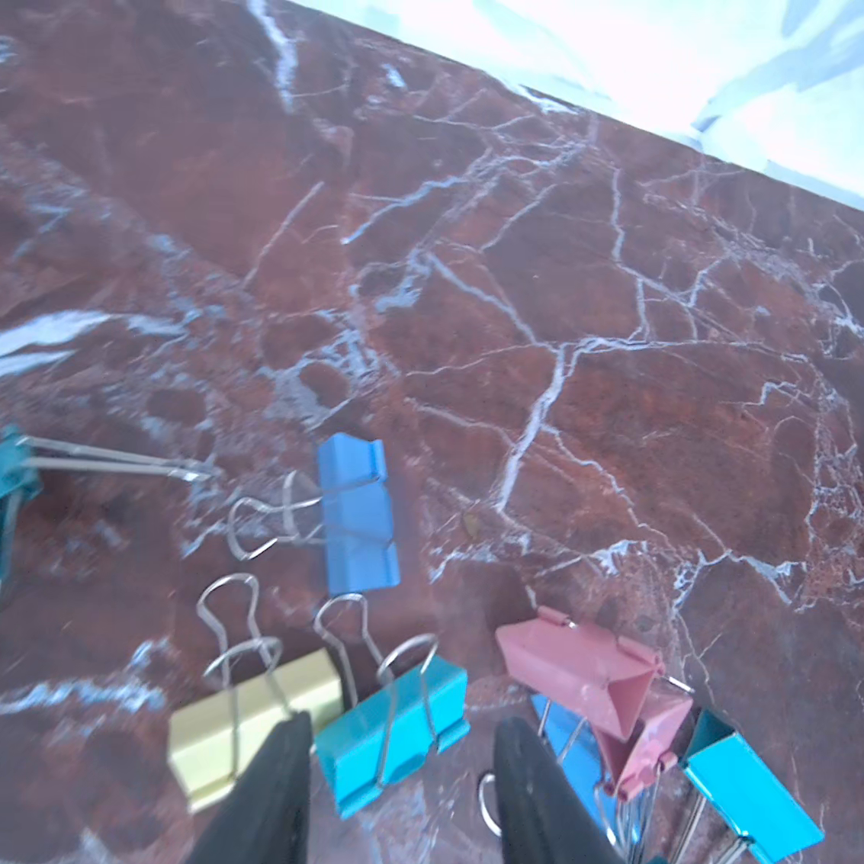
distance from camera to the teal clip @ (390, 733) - 0.157 m.
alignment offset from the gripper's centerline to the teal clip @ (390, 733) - Left by 0.003 m, down by 0.054 m.
